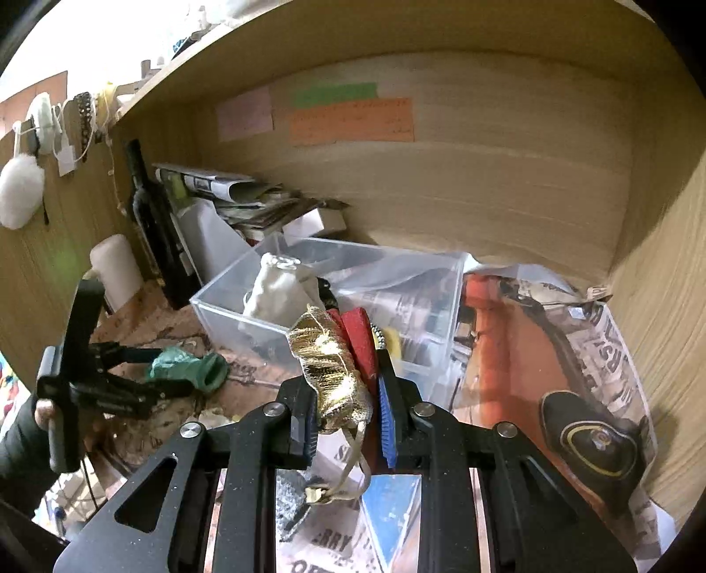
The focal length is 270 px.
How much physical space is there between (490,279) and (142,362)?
0.486 meters

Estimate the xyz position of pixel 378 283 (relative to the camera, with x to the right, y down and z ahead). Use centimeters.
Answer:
(4.4, -1.1, 36.8)

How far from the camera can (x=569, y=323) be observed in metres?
0.279

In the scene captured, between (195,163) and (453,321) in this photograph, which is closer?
(453,321)

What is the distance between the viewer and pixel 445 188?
0.334 metres

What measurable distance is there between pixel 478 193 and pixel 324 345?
0.318 meters

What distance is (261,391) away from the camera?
24.7 cm

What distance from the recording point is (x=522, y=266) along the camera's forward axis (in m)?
0.322

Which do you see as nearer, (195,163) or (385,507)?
(385,507)

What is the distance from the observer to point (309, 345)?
0.105m

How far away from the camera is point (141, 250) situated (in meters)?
0.390

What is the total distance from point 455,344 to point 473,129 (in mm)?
264

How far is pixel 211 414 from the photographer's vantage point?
0.713 ft

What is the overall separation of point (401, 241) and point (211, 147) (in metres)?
0.443

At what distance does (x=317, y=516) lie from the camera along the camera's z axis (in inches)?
5.58

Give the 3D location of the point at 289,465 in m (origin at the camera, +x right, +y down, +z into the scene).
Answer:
(-0.016, 0.049, 0.064)

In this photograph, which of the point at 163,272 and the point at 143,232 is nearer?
the point at 143,232
